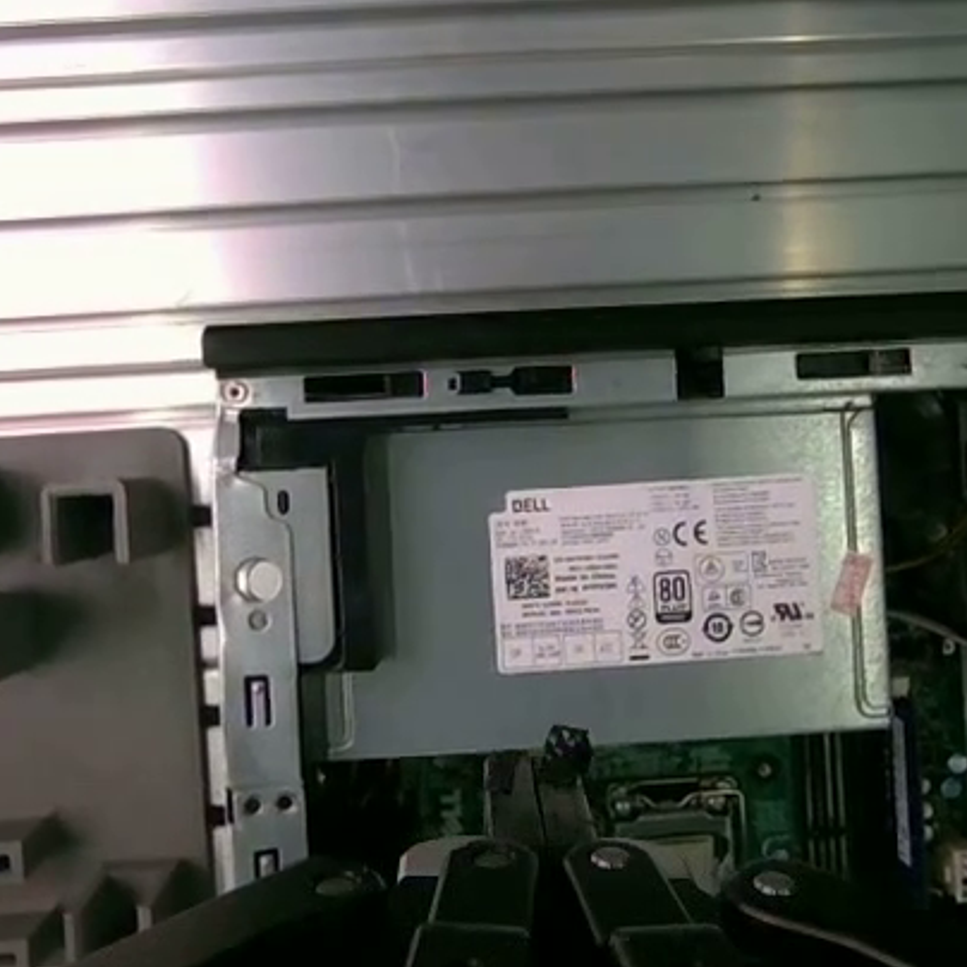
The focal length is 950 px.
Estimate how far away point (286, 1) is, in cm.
38.2
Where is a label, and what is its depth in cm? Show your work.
Position in the image: (692, 568)
Edge pixels: (494, 584), (814, 563)
Apparent size = √((814 - 494)² + (584 - 563)²) = 321 px
Physical size ≈ 7.6 cm
Distance from the camera = focal length · physical size / apparent size = 950 · 7.6 / 321 = 22.5 cm
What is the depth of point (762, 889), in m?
0.104
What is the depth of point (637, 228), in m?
0.383
